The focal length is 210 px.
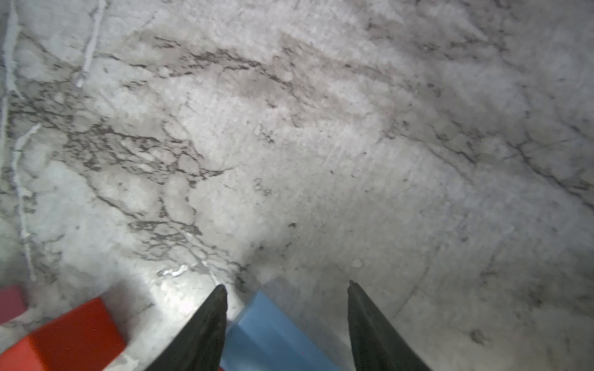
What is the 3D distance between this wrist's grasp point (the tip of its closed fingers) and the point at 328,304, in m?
0.02

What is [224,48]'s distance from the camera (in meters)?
0.11

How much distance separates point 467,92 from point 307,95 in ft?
0.27

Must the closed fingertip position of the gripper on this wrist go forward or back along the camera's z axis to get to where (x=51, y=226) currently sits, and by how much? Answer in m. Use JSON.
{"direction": "forward", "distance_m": 0.018}

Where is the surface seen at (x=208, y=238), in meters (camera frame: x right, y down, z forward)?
(-0.042, 0.028, 0.108)

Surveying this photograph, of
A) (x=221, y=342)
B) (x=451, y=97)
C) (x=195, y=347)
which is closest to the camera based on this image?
(x=195, y=347)

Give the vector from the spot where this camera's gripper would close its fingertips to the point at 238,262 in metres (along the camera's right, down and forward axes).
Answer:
(-0.027, -0.011, 0.012)

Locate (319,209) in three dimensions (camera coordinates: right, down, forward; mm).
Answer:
(15, 14, 106)

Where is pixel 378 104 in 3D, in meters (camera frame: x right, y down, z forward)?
(0.046, -0.036, 0.107)

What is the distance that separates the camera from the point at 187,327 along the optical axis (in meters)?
0.07

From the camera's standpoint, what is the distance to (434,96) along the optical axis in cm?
10.6

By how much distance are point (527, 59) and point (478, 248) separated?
92 mm

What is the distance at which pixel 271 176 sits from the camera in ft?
0.35

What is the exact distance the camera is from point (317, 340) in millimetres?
103

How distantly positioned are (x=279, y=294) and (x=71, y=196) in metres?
0.12

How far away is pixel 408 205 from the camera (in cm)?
10.4

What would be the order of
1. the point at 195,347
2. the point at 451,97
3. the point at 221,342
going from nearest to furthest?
the point at 195,347 → the point at 221,342 → the point at 451,97

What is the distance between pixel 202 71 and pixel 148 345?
13.7cm

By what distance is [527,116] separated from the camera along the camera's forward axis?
103 millimetres

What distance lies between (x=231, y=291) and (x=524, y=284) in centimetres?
14.3

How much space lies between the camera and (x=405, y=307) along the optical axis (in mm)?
102

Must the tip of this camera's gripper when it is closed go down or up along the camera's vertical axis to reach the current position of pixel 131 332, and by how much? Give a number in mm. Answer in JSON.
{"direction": "down", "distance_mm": 23}

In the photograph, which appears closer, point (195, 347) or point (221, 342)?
point (195, 347)

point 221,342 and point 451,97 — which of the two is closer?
point 221,342

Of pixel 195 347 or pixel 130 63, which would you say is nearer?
pixel 195 347

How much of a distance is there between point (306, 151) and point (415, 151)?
5.5 centimetres

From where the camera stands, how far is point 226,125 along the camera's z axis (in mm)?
111
